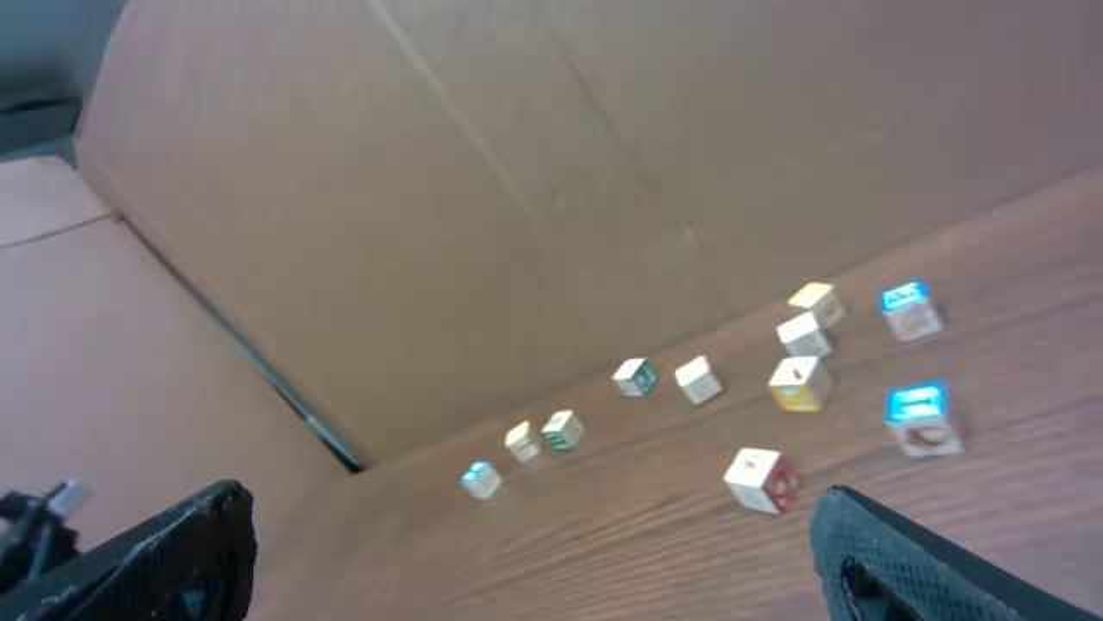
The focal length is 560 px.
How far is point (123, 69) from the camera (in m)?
0.784
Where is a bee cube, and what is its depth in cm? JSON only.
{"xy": [802, 380], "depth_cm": 41.6}
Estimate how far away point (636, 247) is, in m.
0.630
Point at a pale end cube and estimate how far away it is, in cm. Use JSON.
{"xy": [760, 476], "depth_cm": 36.5}
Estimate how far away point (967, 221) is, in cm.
49.1
